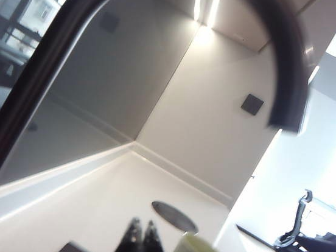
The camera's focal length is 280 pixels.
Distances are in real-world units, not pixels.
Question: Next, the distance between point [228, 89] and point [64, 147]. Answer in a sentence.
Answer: It's about 0.967 m.

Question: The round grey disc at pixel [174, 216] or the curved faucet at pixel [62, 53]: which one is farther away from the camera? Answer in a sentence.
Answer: The round grey disc is the farther one.

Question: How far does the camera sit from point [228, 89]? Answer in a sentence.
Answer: It's roughly 1.388 m from the lens.

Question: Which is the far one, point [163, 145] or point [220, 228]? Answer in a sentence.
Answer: Point [163, 145] is the farther one.

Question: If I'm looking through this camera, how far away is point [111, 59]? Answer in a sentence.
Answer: It's about 0.607 m away.

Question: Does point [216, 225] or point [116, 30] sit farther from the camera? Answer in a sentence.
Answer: The farther one is point [216, 225].

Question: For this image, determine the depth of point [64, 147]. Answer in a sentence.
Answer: The camera is 0.616 m from point [64, 147].

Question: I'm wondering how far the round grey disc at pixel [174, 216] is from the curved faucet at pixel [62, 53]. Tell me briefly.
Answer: Looks like 0.744 m.

